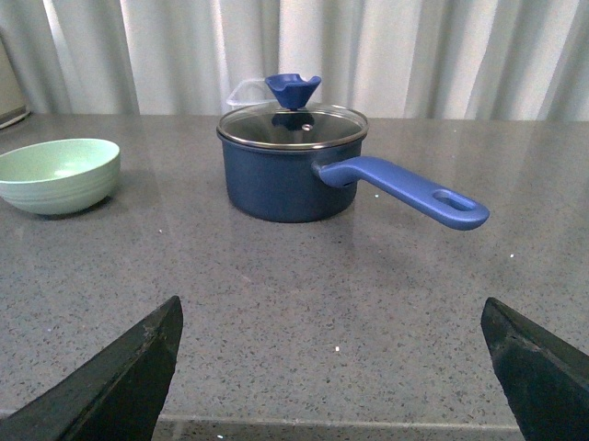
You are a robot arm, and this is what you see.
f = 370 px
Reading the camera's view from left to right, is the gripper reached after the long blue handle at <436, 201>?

No

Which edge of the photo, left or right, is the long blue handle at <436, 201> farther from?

Left

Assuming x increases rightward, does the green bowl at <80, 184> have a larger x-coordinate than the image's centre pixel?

No

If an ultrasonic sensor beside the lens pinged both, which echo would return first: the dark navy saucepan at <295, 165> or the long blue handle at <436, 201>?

The long blue handle

